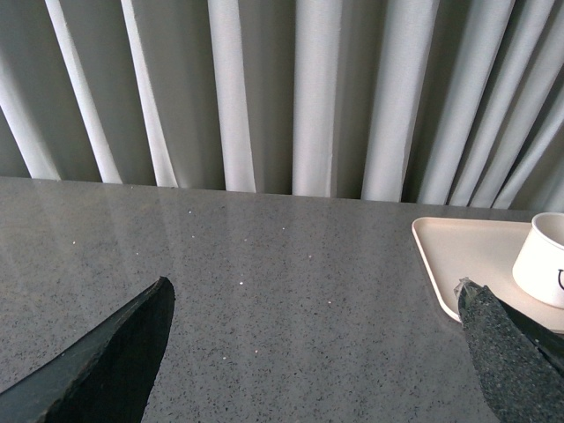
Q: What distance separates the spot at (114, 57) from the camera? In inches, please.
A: 23.1in
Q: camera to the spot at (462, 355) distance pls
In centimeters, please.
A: 36.9cm
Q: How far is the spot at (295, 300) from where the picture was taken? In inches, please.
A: 17.2in
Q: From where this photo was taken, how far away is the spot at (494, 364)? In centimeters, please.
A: 8.3cm
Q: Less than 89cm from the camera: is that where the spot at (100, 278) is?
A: Yes
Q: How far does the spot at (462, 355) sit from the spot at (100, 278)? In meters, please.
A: 0.450m
